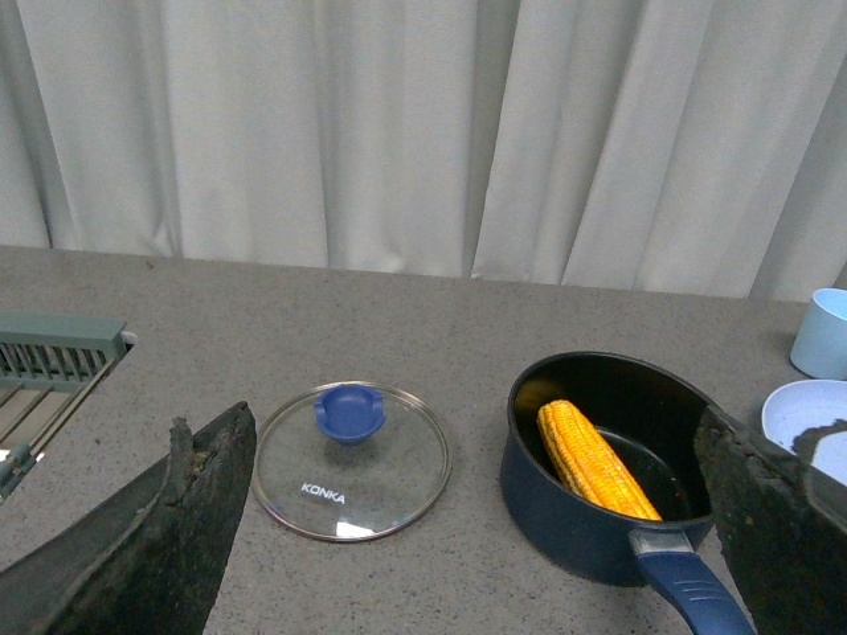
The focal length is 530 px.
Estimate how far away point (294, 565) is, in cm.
36.5
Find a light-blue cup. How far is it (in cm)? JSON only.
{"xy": [818, 353], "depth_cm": 57.4}
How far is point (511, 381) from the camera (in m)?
0.548
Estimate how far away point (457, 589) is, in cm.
35.8
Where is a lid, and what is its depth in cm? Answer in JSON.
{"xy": [354, 457], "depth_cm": 44.6}
